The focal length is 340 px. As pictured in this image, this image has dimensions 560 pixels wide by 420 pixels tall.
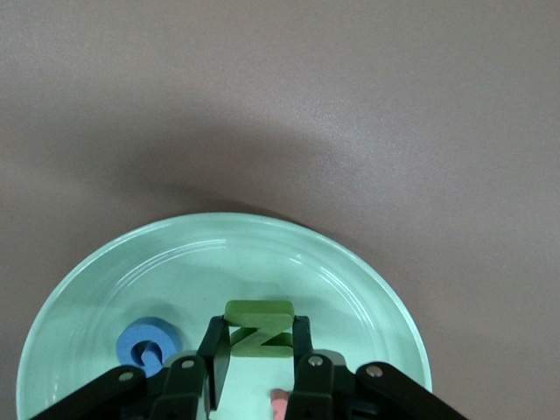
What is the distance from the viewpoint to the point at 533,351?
0.614 ft

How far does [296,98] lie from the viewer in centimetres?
16.2

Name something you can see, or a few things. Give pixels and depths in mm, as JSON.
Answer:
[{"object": "plate", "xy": [350, 297], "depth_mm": 174}]

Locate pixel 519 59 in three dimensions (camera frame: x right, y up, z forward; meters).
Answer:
(0.113, 0.073, 0.160)

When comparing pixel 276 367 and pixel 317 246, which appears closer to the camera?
pixel 317 246

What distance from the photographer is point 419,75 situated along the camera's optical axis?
16.1cm

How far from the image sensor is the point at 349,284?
0.559 ft

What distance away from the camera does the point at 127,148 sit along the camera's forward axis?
0.540 feet

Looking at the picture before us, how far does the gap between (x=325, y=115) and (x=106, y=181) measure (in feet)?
0.370

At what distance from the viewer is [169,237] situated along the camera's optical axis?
157 mm

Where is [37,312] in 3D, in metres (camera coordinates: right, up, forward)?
(-0.130, -0.054, 0.177)

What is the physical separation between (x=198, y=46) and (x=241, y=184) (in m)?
0.067

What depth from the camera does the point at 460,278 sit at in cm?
18.0

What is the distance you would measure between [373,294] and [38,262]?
17.1 cm

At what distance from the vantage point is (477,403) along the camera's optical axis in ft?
0.630

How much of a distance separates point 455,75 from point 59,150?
7.67 inches

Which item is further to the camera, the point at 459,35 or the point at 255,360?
the point at 255,360

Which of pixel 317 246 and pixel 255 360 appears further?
pixel 255 360
